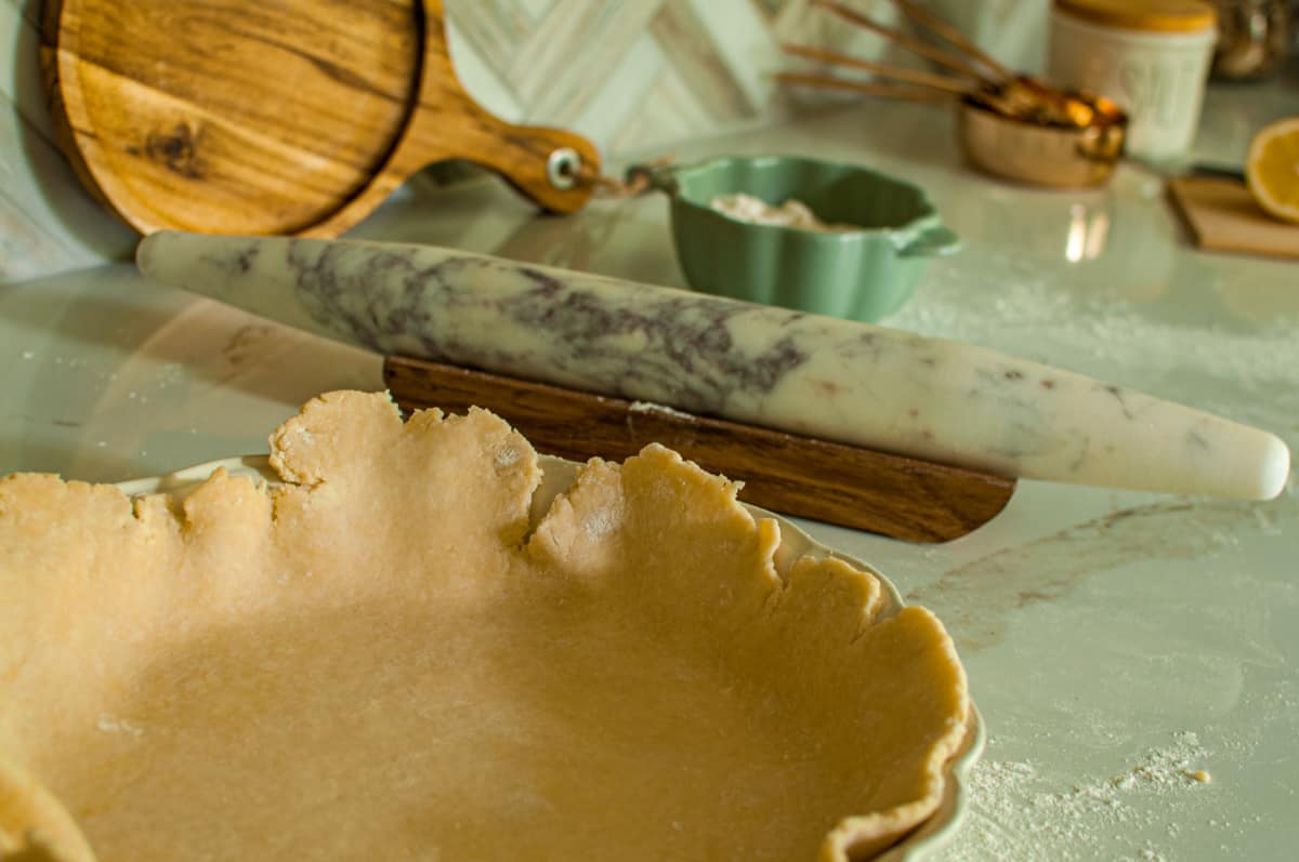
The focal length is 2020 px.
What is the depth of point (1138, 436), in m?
0.649
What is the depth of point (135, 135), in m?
0.784
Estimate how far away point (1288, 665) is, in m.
0.628
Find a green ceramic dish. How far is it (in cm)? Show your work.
Position in the image: (798, 252)
Endpoints: (629, 174), (959, 247)
Span in the image = √((959 − 629)² + (247 − 174)²) = 338 px
True span ≈ 13.2 cm
Distance from the camera = focal length × true span ÷ span in the image = 2020 × 13.2 ÷ 338 = 78.9 cm
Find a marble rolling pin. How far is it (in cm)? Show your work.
Position in the image: (729, 357)
Endpoints: (144, 248), (1282, 466)
Span in the image = √((1282 − 144)² + (466 − 248)²) = 1159 px
True span ≈ 39.1 cm
Distance from the camera = focal length × true span ÷ span in the image = 2020 × 39.1 ÷ 1159 = 68.1 cm
